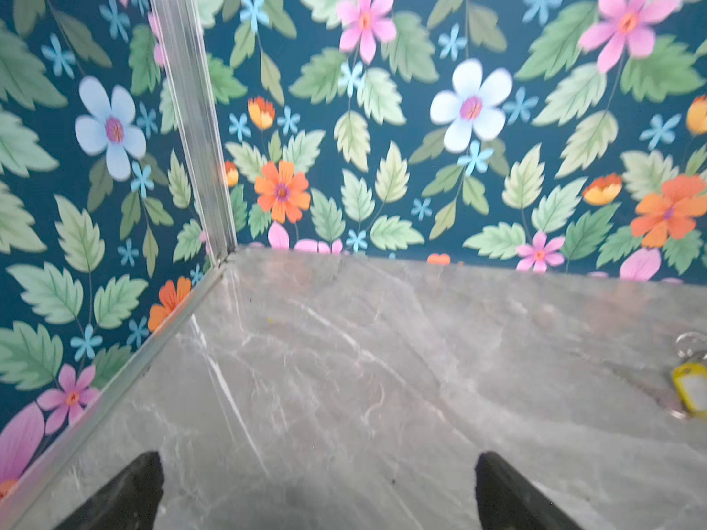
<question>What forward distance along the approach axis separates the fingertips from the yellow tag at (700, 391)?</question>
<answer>13.9 cm.</answer>
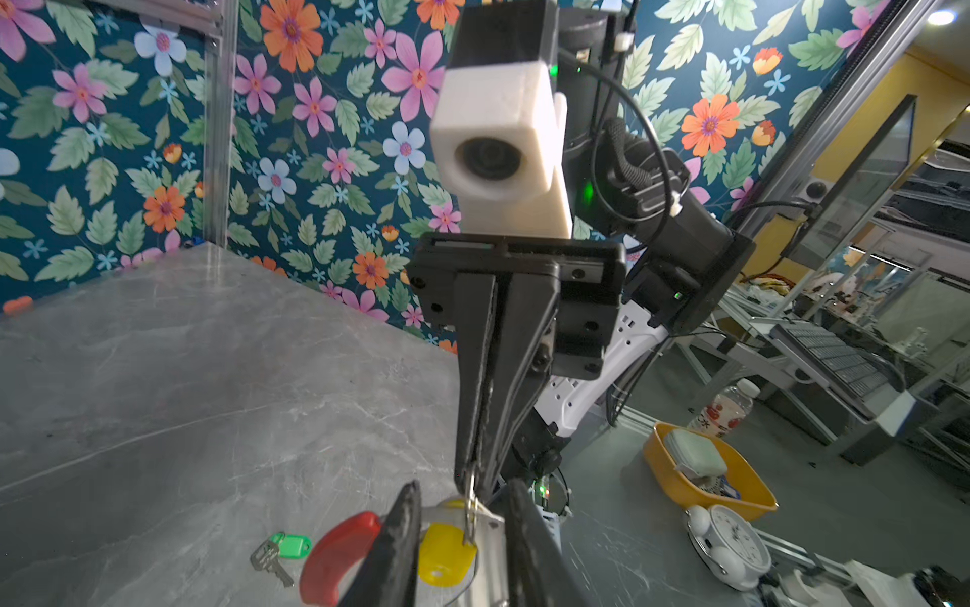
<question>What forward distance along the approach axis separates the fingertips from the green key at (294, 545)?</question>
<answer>17.1 cm.</answer>
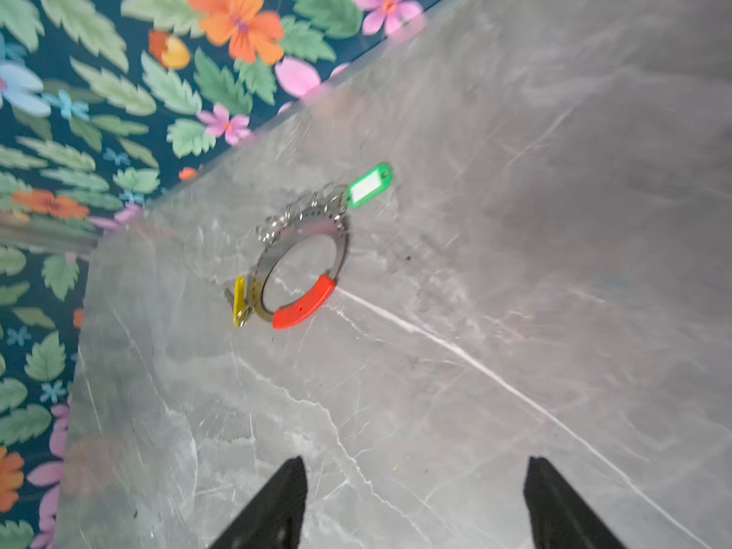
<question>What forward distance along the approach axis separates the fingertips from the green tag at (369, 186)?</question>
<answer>23.0 cm.</answer>
